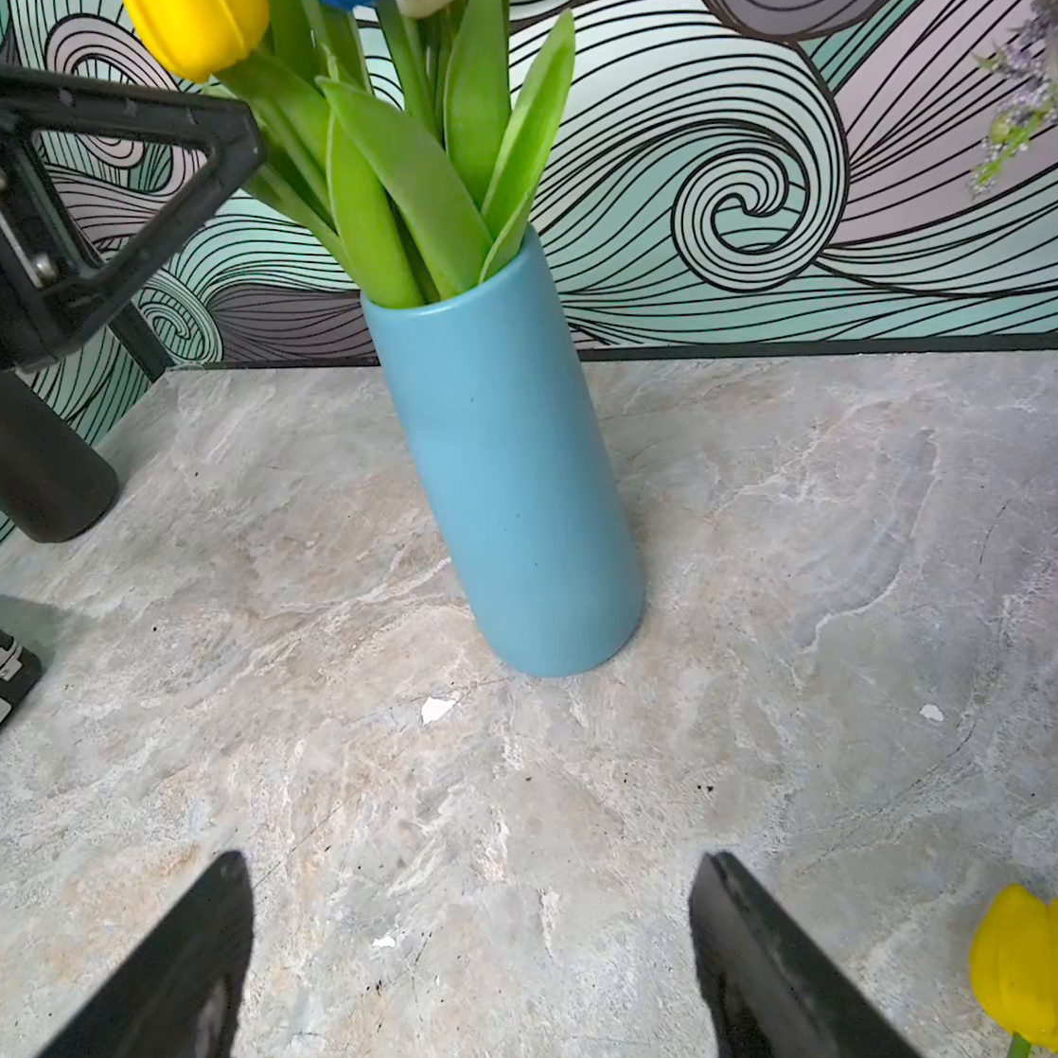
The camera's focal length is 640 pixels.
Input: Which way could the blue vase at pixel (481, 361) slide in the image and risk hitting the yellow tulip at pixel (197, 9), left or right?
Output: left
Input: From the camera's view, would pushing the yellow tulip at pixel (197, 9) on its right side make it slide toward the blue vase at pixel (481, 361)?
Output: no
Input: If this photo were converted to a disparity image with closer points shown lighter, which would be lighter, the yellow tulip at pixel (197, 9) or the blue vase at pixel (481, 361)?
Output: the yellow tulip
